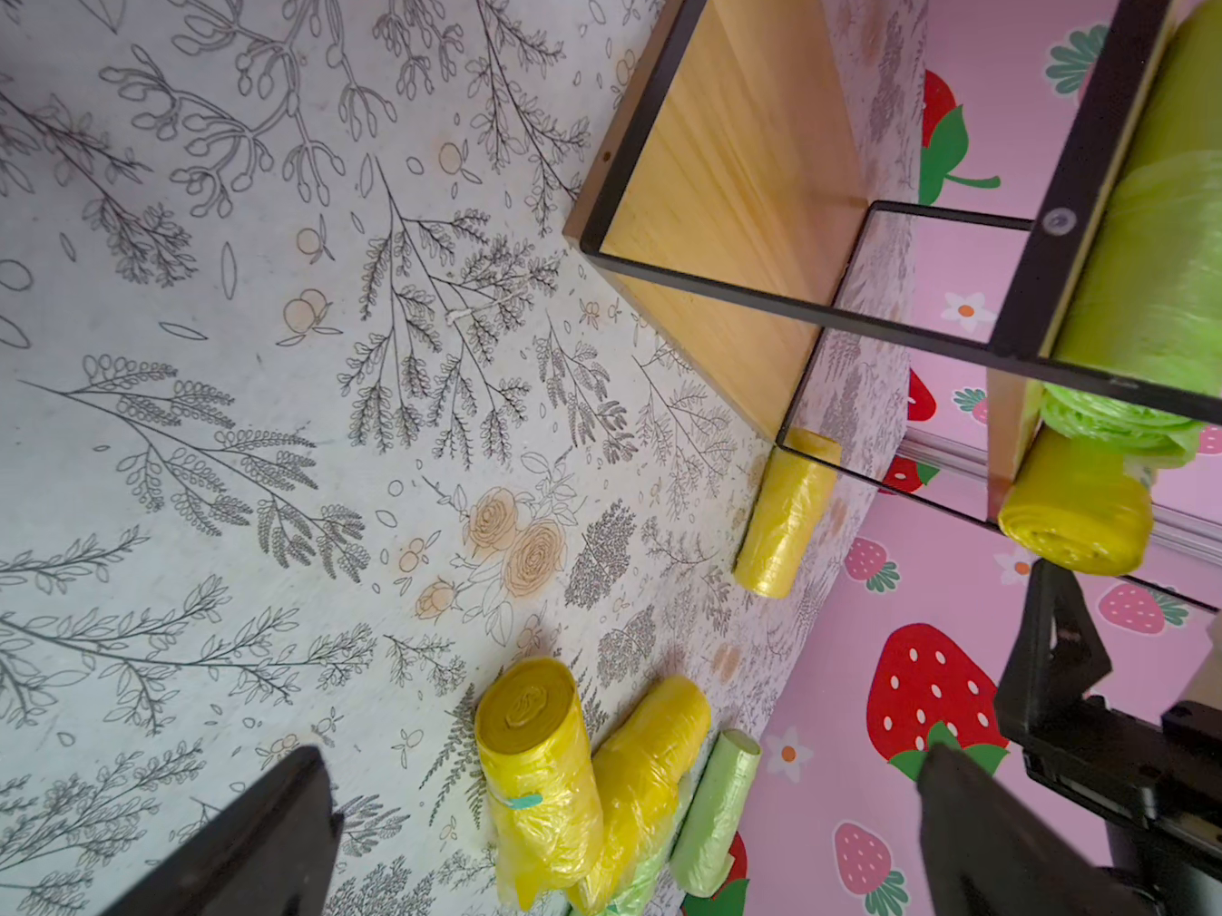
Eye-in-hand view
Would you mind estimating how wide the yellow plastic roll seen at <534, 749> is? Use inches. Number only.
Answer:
2.1
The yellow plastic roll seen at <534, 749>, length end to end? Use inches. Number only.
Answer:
4.8
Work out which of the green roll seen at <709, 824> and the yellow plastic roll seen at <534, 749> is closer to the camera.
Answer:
yellow plastic roll
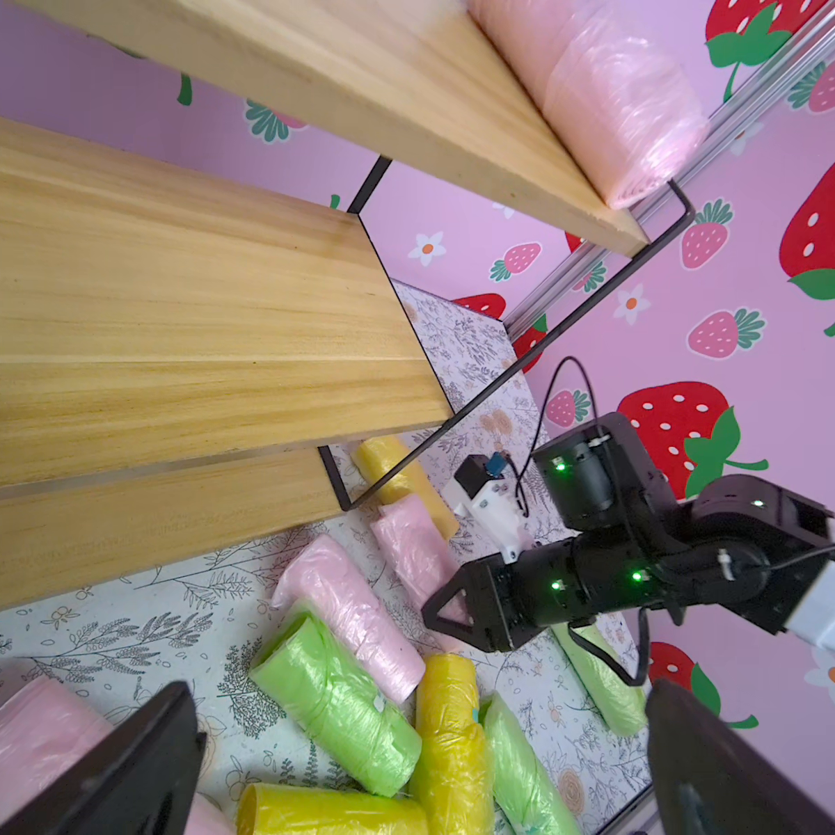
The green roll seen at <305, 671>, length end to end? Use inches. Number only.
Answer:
5.2
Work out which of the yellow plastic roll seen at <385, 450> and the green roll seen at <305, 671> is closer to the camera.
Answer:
green roll
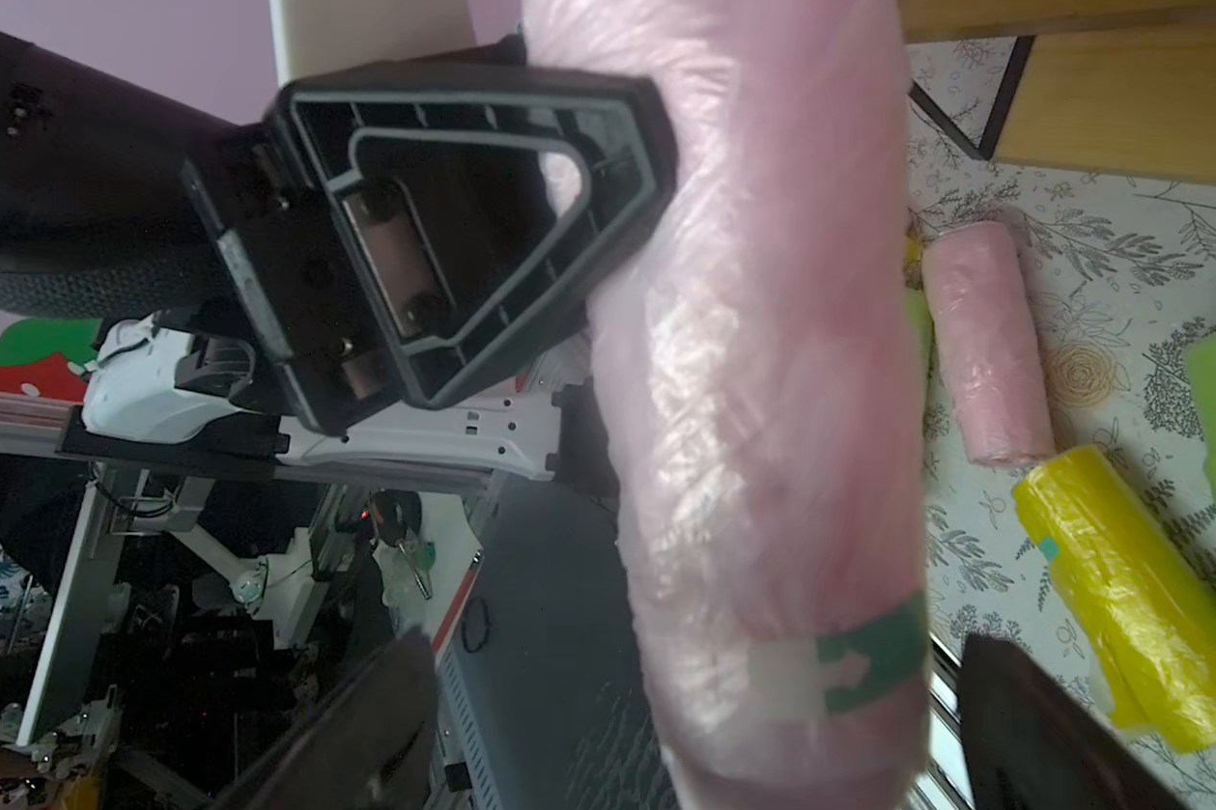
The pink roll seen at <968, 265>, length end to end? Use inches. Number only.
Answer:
5.6
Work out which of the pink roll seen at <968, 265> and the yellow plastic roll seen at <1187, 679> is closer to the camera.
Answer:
yellow plastic roll
